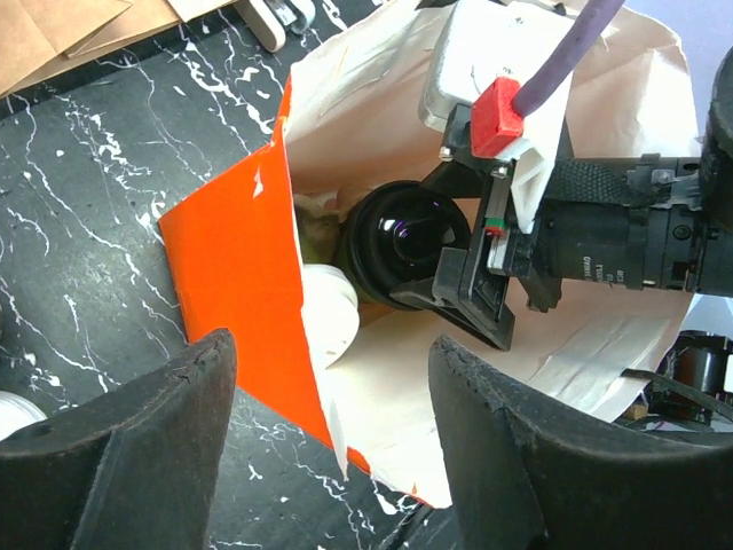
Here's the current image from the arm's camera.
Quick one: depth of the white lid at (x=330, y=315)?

30.9 cm, roughly.

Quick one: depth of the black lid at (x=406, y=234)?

32.4 cm, roughly.

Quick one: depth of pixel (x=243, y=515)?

38.2 cm, roughly.

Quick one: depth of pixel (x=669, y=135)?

25.5 cm, roughly.

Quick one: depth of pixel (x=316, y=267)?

30.7 cm, roughly.

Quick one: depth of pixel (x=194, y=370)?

10.6 cm, roughly.

